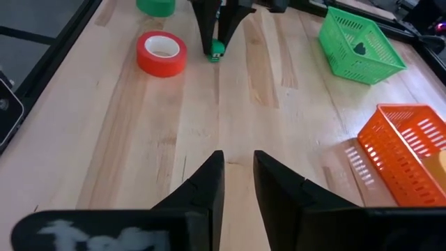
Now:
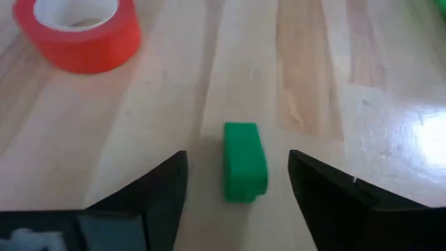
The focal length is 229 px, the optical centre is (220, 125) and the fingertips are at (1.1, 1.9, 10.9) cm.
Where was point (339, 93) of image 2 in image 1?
[276, 89]
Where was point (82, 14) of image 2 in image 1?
[160, 49]
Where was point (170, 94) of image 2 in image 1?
[202, 89]
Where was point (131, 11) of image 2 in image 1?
[186, 52]
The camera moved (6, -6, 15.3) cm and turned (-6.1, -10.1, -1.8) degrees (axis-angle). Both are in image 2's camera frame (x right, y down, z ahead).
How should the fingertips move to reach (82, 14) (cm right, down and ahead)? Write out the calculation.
Same point in image 1: (160, 49)
Lens distortion: small
Corrected for the turn = (160, 49) rotated by (6.1, 10.1, 1.8) degrees = (203, 22)
Shift in x = 203 - 82 = 121 px
Pixels from centre = 203 - 220 = -17 px
Depth = (focal length * move right - pixels from centre * move ahead) / shift = (229 * 6 - (-17) * 15.3) / 121 = (1374 - (-260.1)) / 121 = 1634.1 / 121 = 13.5 cm
Right of the camera ≈ -8.3 cm
Down from the camera ≈ -6.7 cm
From the fingertips = (right, down, depth) - fingertips = (-8.3, -6.7, 13.5) - (1.1, 1.9, 10.9) = (-9.4, -8.6, 2.6) cm
If I closed now, would that point be between the fingertips? no
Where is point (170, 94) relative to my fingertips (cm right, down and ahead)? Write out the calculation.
Same point in image 1: (202, 89)
Lens distortion: small
Corrected for the turn = (202, 89) rotated by (6.1, 10.1, 1.8) degrees = (244, 63)
Shift in x = 244 - 170 = 74 px
Pixels from centre = 244 - 220 = 24 px
Depth = (focal length * move right - pixels from centre * move ahead) / shift = (229 * 6 - 24 * 15.3) / 74 = (1374 - 367.2) / 74 = 1006.8 / 74 = 13.6 cm
Right of the camera = (x - centre x) * depth / focal length = (170 - 220) * 13.6 / 229 = -3.0 cm
Down from the camera = (y - centre y) * depth / focal length = (94 - 125) * 13.6 / 229 = -1.8 cm
From the fingertips = (right, down, depth) - fingertips = (-3.0, -1.8, 13.6) - (1.1, 1.9, 10.9) = (-4.1, -3.7, 2.7) cm
If I closed now, would that point be between the fingertips? no
